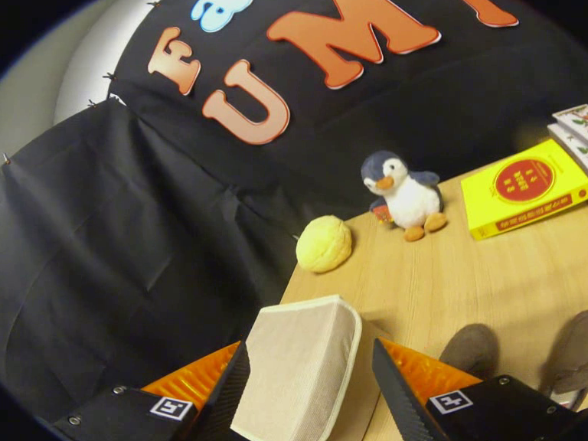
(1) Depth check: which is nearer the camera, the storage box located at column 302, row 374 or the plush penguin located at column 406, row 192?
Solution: The storage box.
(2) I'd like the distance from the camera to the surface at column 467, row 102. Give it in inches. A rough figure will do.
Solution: Approximately 19 inches.
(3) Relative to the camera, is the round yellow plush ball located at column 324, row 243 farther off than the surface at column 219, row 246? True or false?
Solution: False.
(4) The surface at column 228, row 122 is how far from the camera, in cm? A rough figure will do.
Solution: Approximately 87 centimeters.
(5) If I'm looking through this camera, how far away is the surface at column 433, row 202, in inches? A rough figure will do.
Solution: Approximately 19 inches.
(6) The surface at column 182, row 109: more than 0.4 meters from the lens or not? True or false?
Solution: True.
